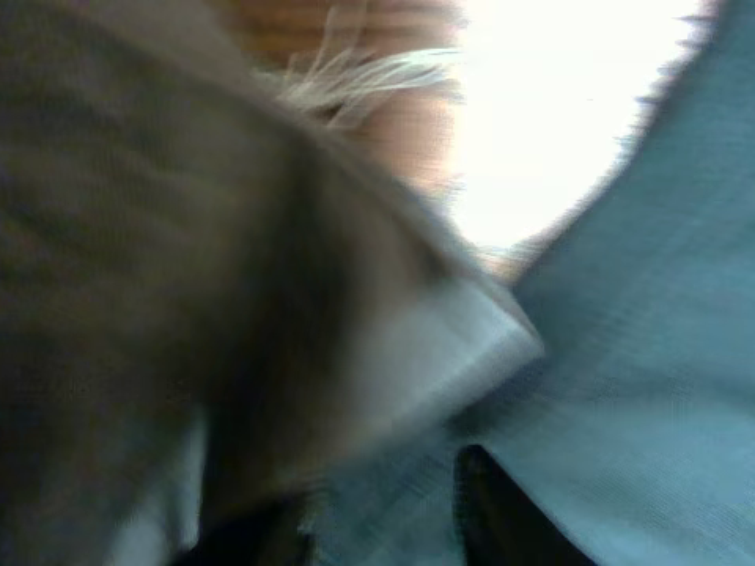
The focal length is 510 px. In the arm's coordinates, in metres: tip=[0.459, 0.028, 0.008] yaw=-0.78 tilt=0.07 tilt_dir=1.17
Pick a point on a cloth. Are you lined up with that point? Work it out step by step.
Cloth: pixel (194, 312)
Going straight down, the gripper lands at: (390, 423)
Gap right in the image ~ -0.037 m
Gap up in the image ~ 0.027 m
Image right, in the arm's axes = (cos(yaw), sin(yaw)) = (cos(-0.78), sin(-0.78)) = (0.711, -0.703)
Image up, in the arm's axes = (-sin(yaw), cos(yaw)) = (0.703, 0.711)
Move = gap right * image right + gap up * image up = -0.037 * (0.711, -0.703) + 0.027 * (0.703, 0.711) = (-0.007, 0.045) m
Goal = tip + move = (0.459, 0.028) + (-0.007, 0.045) = (0.452, 0.073) m
Length of the move = sqrt((-0.007)**2 + 0.045**2) = 0.046 m
Lined up (within 0.02 m)? 0.046 >= 0.02, so no
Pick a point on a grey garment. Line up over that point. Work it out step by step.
Grey garment: pixel (694, 433)
Going straight down, the gripper lands at: (390, 423)
Gap right in the image ~ 0.064 m
Gap up in the image ~ -0.002 m
Image right, in the arm's axes = (cos(yaw), sin(yaw)) = (cos(-0.78), sin(-0.78)) = (0.711, -0.703)
Image up, in the arm's axes = (-sin(yaw), cos(yaw)) = (0.703, 0.711)
Move = gap right * image right + gap up * image up = 0.064 * (0.711, -0.703) + (-0.002) * (0.703, 0.711) = (0.044, -0.046) m
Goal = tip + move = (0.459, 0.028) + (0.044, -0.046) = (0.503, -0.018) m
Length of the move = sqrt(0.044**2 + (-0.046)**2) = 0.064 m
Lined up to begin with (within 0.02 m)? 0.064 >= 0.02, so no
